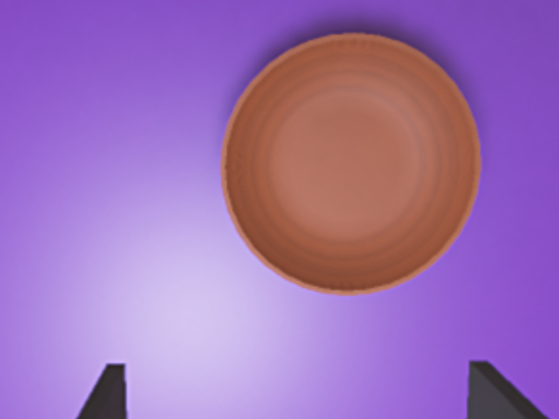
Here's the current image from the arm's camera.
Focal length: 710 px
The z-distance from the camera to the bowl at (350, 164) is 0.419 m.
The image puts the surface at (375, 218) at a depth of 0.424 m.
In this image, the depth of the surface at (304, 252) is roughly 0.416 m.
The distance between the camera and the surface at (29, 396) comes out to 0.426 m.
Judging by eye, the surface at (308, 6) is 0.412 m from the camera.
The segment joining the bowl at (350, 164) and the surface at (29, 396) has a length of 0.243 m.
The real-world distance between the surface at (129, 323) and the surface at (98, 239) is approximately 0.055 m.
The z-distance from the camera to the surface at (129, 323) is 0.425 m.
